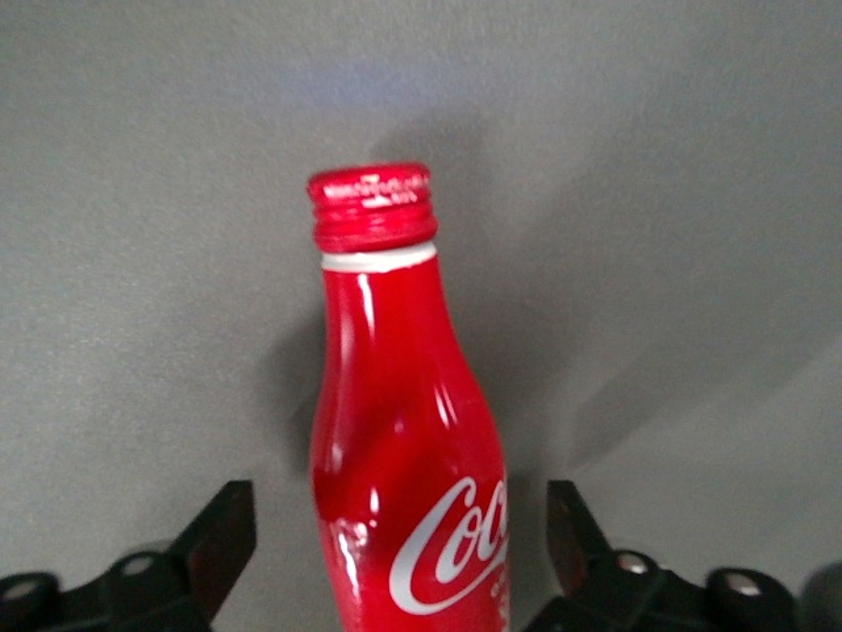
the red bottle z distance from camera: 5 in
